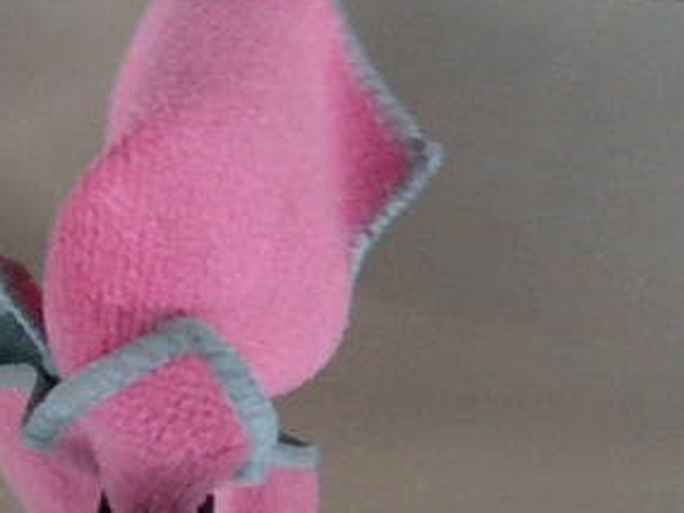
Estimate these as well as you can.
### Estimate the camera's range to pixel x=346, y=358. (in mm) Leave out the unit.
416

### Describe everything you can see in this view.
A bunched-up pink cloth with grey stitched edging fills the left side of the view, running from the top to the bottom. Behind it is a plain, blurry brownish-grey background. Small dark tips show at the bottom edge, probably part of the gripper.

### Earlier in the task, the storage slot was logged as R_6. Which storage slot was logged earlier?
Slot R_6

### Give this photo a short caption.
A folded pink fabric with grey trim seen up close.

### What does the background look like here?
It is a plain, blurry brownish-grey surface.

